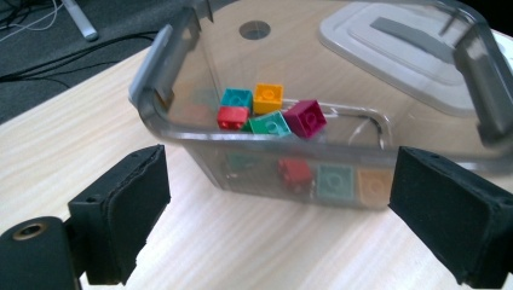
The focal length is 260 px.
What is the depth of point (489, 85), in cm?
17.5
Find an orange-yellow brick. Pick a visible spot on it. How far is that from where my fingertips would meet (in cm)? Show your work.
Where the fingertips would meet: at (278, 162), depth ≈ 11.4 cm
Orange-yellow brick: at (267, 99), depth ≈ 30.0 cm
Forward = object depth - fingertip depth = 30.0 - 11.4 = 18.6 cm
Right of the fingertips ≈ 0.4 cm
Down from the fingertips ≈ -5.9 cm
Total distance = sqrt(forward^2 + right^2 + down^2) = sqrt(18.6^2 + 0.4^2 + (-5.9)^2) = 19.5 cm
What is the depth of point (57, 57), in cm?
136.7
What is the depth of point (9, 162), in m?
0.301
